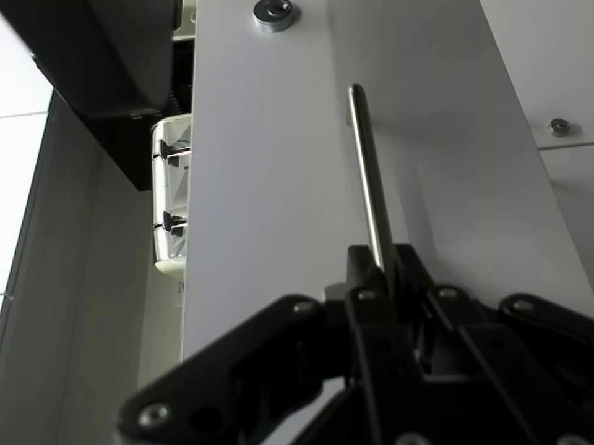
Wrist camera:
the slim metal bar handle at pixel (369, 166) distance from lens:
165mm
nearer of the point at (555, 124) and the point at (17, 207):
the point at (555, 124)
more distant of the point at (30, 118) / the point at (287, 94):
the point at (30, 118)
